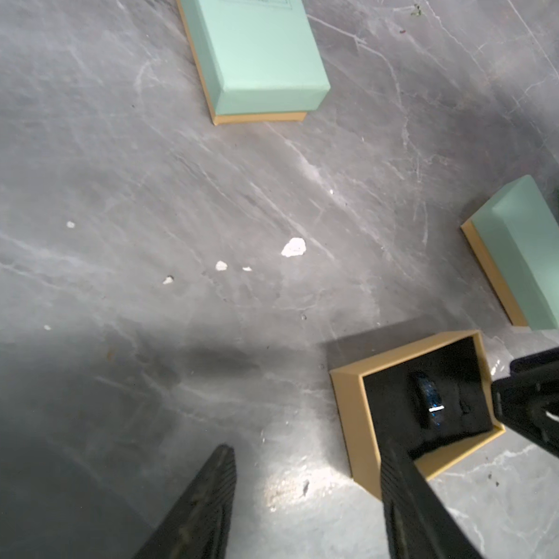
How far across, left or right, is the mint-green box located at (259, 63) from the jaws in cm?
2.2 cm to the left
Along the approach direction, how far is the mint-green box located at (259, 63) past the fingertips in cm?
About 9.0 cm
How far up or down in the gripper frame must the TCP shift to be aligned with the mint-green box located at (259, 63) in cm?
10.5 cm up
